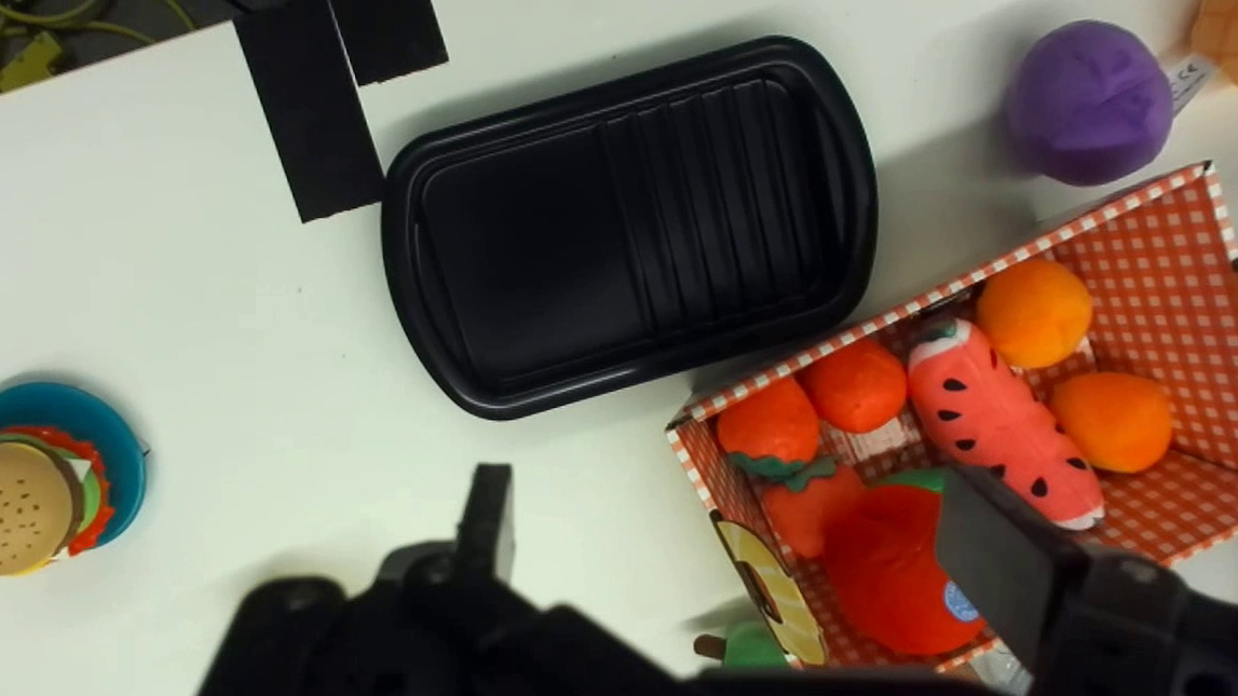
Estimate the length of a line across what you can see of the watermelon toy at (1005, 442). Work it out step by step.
True span ≈ 12.3 cm
Edge pixels: (920, 344), (1080, 529)
Apparent span = √((1080 − 920)² + (529 − 344)²) = 245 px
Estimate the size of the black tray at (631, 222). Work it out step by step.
True span ≈ 26.0 cm
Edge pixels: (393, 299), (871, 162)
Apparent span = √((871 − 393)² + (299 − 162)²) = 497 px
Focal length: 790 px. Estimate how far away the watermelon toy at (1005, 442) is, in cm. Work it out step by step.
Distance from the camera = focal length × true span ÷ apparent span = 790 × 12.3 ÷ 245 = 39.7 cm
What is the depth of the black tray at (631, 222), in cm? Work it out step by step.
Distance from the camera = focal length × true span ÷ apparent span = 790 × 26.0 ÷ 497 = 41.3 cm
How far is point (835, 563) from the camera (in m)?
0.407
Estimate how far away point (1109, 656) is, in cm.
9.0
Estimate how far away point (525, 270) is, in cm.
44.2
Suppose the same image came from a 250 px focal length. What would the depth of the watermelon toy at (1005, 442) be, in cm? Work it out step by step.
Distance from the camera = focal length × true span ÷ apparent span = 250 × 12.3 ÷ 245 = 12.6 cm
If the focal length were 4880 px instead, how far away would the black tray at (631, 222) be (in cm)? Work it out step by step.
Distance from the camera = focal length × true span ÷ apparent span = 4880 × 26.0 ÷ 497 = 255.3 cm
